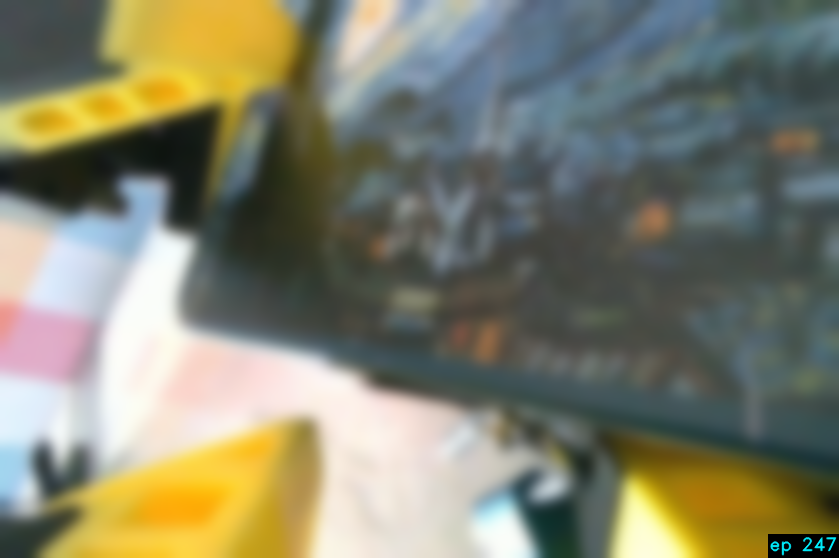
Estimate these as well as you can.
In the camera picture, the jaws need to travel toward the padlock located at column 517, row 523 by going down.
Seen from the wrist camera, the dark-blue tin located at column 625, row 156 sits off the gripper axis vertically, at 0.06 m up.
